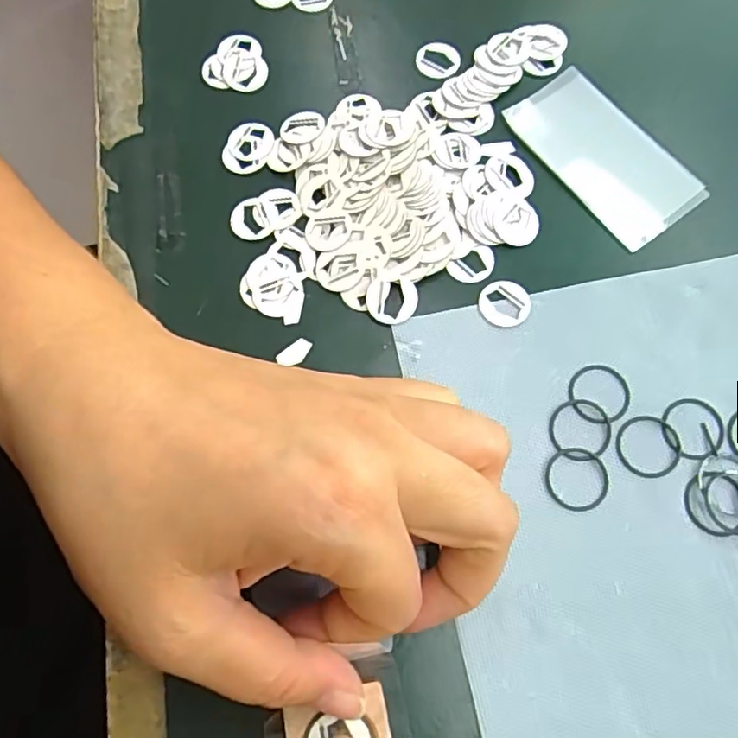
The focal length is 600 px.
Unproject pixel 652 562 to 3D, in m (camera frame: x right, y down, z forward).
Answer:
(0.090, 0.061, 0.190)

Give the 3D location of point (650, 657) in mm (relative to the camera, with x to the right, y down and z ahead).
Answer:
(85, 87, 182)

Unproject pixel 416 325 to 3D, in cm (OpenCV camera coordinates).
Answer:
(1.7, -1.6, 21.4)

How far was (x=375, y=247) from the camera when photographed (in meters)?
0.22

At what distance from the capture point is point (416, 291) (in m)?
0.22

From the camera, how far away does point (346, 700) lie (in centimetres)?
16.5

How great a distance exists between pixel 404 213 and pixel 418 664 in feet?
0.50

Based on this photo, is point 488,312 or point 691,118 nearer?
point 488,312

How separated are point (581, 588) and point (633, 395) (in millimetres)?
67

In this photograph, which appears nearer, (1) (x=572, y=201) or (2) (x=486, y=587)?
(2) (x=486, y=587)

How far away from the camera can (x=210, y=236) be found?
0.23 meters

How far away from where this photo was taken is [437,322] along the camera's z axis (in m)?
0.21

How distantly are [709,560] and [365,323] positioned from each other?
5.34 inches

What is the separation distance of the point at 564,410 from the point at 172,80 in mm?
205

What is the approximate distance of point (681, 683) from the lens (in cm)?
17.9

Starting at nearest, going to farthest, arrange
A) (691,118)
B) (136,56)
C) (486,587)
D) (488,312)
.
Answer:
(486,587), (488,312), (136,56), (691,118)

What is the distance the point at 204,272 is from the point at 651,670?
0.646 ft

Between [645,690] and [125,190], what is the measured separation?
0.813 ft

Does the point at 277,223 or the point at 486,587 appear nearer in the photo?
the point at 486,587

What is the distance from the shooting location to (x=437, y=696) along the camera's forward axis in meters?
0.18

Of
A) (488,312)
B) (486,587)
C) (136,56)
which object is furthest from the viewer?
(136,56)

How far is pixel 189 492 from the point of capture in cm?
13.3

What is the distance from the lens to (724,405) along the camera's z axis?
20.4cm
